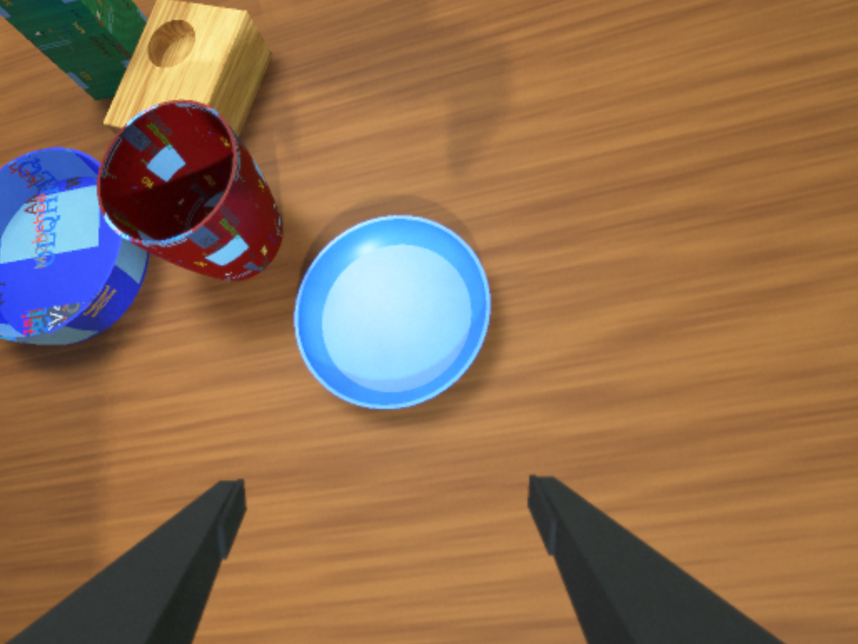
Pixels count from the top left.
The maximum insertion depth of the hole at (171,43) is 1.2 centimetres.
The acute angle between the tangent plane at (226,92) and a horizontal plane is 90°.
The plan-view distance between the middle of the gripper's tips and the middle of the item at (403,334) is 8.8 centimetres.
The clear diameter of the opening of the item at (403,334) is 8.6 centimetres.
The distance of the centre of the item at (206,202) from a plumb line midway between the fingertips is 17.2 centimetres.
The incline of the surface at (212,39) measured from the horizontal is 0°.
